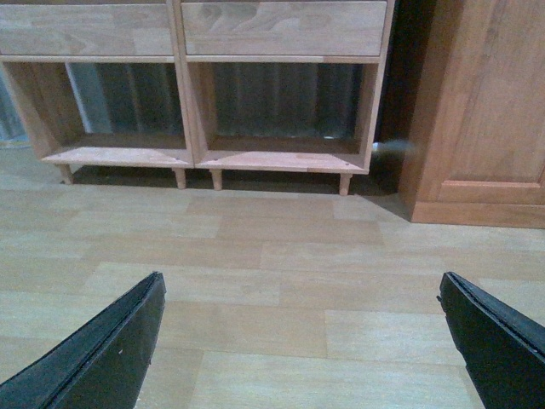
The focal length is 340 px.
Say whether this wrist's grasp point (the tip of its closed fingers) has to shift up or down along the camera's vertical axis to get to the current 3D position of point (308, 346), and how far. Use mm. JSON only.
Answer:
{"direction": "down", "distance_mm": 263}

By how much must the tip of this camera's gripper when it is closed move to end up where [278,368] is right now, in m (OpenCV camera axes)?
(0.004, 0.290, 0.558)

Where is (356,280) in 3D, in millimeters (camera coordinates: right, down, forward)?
(213, 184, 861)

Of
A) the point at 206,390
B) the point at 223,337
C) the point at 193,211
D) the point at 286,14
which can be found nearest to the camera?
the point at 206,390

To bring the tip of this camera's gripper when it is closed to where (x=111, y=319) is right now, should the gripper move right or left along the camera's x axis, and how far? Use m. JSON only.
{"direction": "left", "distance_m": 0.045}

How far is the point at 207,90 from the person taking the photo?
3.978 ft

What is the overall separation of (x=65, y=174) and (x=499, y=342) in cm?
142.9

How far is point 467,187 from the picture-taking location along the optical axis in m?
0.983

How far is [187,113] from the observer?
1089 mm

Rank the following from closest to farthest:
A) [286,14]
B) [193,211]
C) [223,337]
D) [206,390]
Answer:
[206,390], [223,337], [286,14], [193,211]

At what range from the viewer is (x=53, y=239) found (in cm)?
98.7

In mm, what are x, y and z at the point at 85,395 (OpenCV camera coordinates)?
(-37, 37, 66)

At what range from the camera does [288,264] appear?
0.908m

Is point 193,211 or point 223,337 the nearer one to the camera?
point 223,337

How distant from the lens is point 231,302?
2.622ft

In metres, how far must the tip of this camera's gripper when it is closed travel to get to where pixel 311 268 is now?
0.813

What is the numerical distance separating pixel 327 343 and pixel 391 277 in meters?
0.273

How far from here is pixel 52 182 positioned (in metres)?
1.265

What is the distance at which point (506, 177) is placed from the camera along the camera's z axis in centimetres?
97.2

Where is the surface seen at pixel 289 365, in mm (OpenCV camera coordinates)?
(32, 309, 661)

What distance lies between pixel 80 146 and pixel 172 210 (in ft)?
1.714

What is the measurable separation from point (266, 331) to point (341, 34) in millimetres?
801

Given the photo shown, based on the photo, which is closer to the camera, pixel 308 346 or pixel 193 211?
pixel 308 346

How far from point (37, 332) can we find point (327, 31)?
3.353 ft

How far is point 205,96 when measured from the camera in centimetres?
120.2

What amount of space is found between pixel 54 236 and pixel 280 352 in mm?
764

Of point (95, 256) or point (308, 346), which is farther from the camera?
point (95, 256)
